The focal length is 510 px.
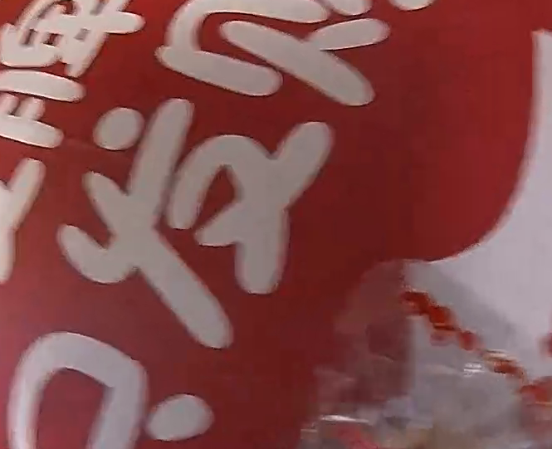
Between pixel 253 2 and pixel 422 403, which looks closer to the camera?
pixel 422 403

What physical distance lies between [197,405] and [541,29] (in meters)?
0.130

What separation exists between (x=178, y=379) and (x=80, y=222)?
5.5 centimetres

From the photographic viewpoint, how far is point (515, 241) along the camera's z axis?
105 mm

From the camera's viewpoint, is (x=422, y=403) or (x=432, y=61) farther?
(x=432, y=61)

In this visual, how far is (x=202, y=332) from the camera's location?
0.398ft

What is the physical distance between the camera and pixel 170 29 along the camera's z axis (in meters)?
0.150

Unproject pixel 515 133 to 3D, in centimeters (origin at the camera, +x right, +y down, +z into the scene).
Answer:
(5.5, -2.4, 11.1)

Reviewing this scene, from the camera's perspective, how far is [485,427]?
0.095m

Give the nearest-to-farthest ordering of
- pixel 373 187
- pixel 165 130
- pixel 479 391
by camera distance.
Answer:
pixel 479 391 < pixel 373 187 < pixel 165 130

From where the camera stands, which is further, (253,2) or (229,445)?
(253,2)

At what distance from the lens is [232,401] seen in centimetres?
11.5

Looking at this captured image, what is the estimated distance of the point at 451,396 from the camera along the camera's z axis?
0.323 ft

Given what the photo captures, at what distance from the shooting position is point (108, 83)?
0.152 m

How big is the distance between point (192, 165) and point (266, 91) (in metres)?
0.027

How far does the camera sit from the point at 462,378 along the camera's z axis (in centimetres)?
9.9

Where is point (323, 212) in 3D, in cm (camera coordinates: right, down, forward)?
(1.1, -0.3, 12.0)

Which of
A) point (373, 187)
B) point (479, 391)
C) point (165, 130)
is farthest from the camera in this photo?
point (165, 130)

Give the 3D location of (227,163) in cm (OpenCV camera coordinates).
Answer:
(-1.3, -1.6, 13.1)

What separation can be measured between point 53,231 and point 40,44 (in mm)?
79

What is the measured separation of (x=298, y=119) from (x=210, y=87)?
2.9 centimetres

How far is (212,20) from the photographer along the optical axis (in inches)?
5.76

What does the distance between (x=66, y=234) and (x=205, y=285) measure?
5.0 centimetres
